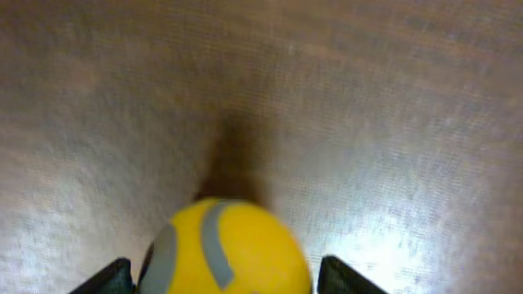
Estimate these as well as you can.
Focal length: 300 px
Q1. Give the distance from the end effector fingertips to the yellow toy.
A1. Estimated at 1.3 cm.

